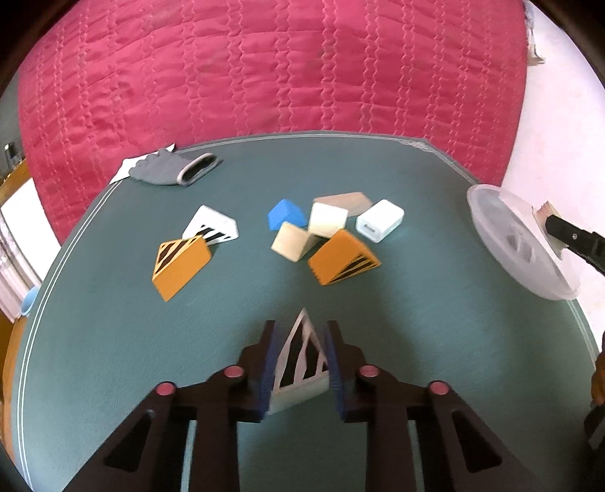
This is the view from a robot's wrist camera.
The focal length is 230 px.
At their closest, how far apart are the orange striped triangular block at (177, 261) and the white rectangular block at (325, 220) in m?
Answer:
0.089 meters
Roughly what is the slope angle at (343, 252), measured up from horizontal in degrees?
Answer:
45°
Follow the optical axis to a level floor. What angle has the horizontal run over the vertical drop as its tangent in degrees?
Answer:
47°
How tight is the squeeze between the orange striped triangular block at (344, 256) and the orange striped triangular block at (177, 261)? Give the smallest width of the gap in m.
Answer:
0.086 meters
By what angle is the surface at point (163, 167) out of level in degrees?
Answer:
6°
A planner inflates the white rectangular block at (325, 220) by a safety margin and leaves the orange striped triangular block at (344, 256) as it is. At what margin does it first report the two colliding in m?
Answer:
0.010 meters
